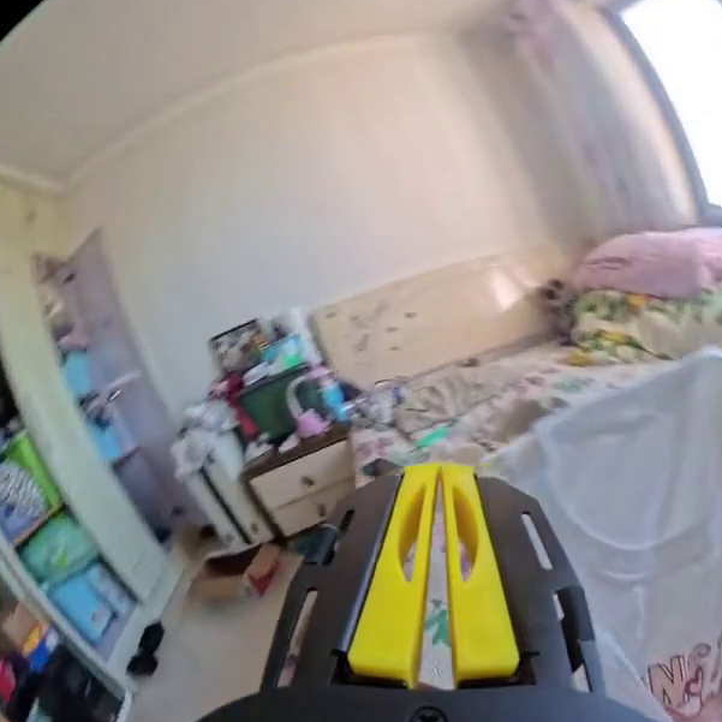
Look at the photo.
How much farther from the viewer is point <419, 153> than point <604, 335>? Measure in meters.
Measured from the camera, point <419, 153> sits behind point <604, 335> by 0.73 meters.

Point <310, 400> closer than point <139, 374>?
Yes

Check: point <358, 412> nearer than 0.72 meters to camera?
No

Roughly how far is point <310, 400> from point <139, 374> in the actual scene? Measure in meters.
The straight-line distance between point <310, 400> and point <139, 374> is 1.37 meters.

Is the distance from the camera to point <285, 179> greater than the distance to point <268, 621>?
Yes

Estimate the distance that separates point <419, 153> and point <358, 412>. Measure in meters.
Measured point to point, point <419, 153> and point <358, 412> are 1.78 meters apart.

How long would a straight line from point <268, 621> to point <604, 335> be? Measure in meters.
A string stretched from point <268, 621> to point <604, 335> would measure 2.14 meters.

